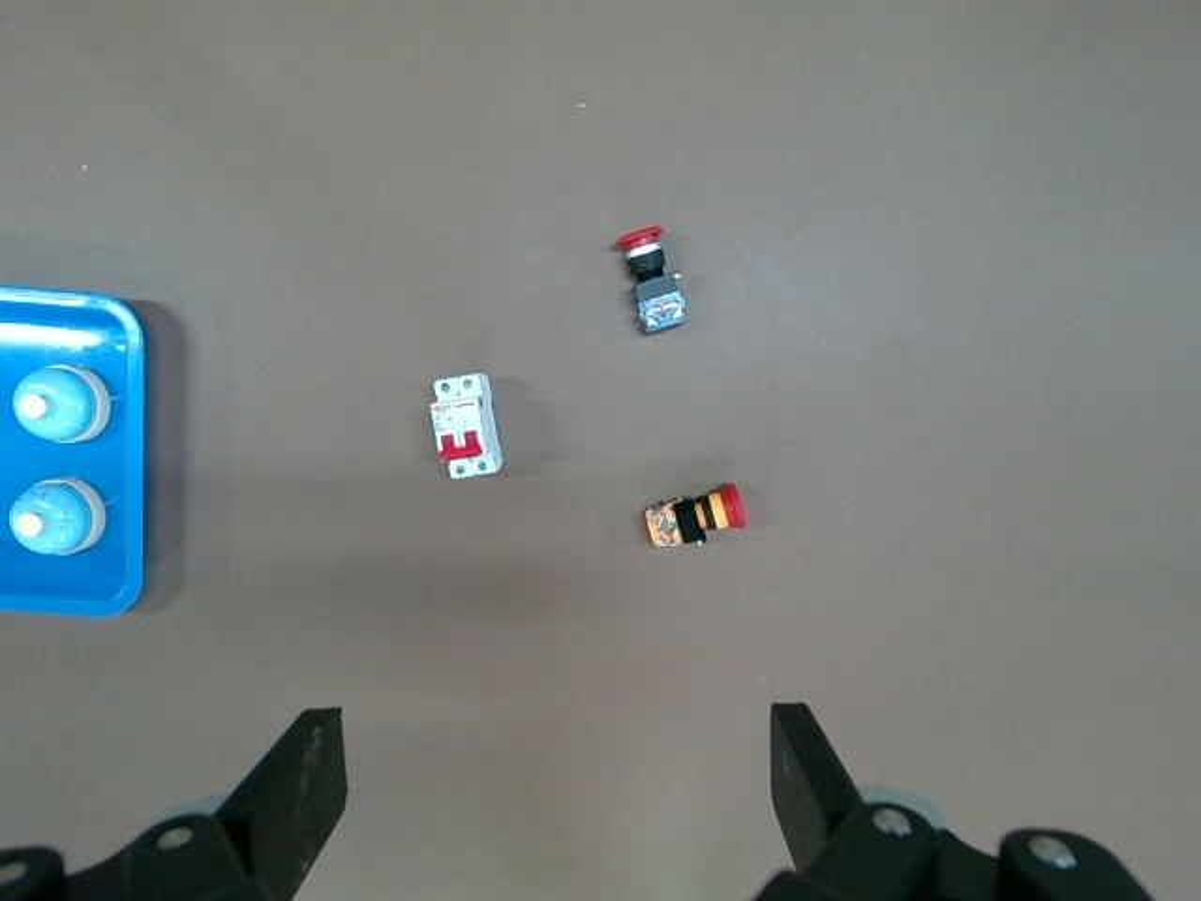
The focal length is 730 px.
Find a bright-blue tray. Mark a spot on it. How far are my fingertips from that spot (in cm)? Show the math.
Where the fingertips would meet: pixel (556, 718), depth ≈ 16.4 cm
Bright-blue tray: pixel (47, 327), depth ≈ 59.6 cm
Forward = object depth − fingertip depth = 59.6 − 16.4 = 43.2 cm
Right of the fingertips ≈ -45.1 cm
Down from the fingertips ≈ -16.4 cm
Distance = √(forward² + right² + down²) = √(43.2² + (-45.1)² + (-16.4)²) = 64.6 cm
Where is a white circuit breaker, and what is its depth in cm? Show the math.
Position in the image: (464, 421)
Opposite edges: (457, 378), (473, 476)
Size in the image = √((473 − 457)² + (476 − 378)²) = 99 px
Physical size ≈ 7.6 cm
Distance = focal length × physical size ÷ size in the image = 730 × 7.6 ÷ 99 = 56.0 cm
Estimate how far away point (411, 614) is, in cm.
62.2
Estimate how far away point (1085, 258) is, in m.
0.577
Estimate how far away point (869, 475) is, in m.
0.600
